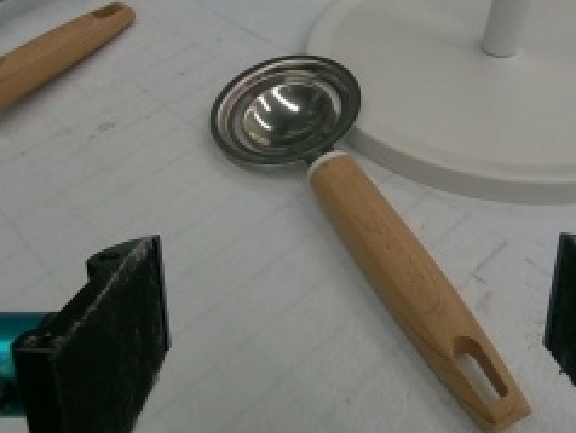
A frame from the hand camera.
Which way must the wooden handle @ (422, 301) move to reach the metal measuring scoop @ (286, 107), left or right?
left
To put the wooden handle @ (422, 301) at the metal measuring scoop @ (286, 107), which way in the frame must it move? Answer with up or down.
up
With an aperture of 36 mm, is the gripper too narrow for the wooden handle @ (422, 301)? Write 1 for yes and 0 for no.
0
